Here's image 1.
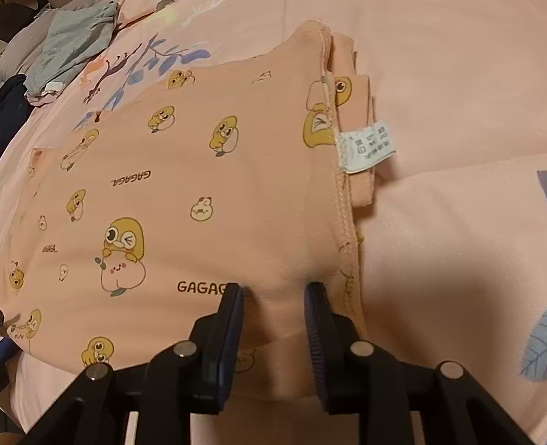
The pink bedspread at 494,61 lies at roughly 131 millimeters from the camera.
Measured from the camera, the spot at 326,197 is 113 millimeters away.
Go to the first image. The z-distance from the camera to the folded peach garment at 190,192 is 152 millimeters.
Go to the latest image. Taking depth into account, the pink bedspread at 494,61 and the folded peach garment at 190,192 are 207 millimeters apart.
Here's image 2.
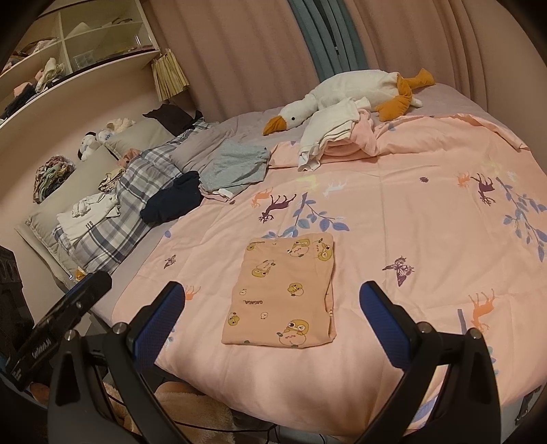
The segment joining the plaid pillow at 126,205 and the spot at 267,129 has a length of 756 millimeters.
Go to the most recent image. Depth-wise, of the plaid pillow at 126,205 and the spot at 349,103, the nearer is the spot at 349,103.
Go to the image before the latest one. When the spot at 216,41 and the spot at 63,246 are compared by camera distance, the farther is the spot at 216,41.
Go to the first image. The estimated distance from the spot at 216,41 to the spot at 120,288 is 253 millimeters.
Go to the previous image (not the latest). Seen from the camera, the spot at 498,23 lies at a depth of 144 millimeters.
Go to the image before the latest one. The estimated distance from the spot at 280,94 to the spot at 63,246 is 181 millimeters.
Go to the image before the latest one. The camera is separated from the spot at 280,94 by 149 millimeters.
